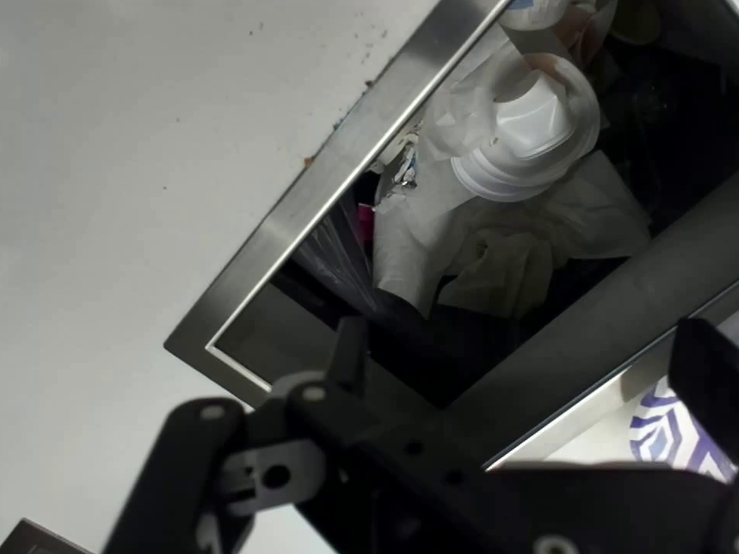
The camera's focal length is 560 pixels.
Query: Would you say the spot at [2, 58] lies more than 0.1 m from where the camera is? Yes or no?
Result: yes
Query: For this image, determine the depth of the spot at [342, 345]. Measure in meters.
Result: approx. 0.139 m
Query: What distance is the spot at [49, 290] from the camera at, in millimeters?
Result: approx. 288 mm
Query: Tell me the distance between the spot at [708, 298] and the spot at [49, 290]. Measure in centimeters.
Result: approx. 31.4 cm
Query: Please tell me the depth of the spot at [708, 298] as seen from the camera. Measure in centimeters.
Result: approx. 25.1 cm
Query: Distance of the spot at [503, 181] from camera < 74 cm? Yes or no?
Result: yes
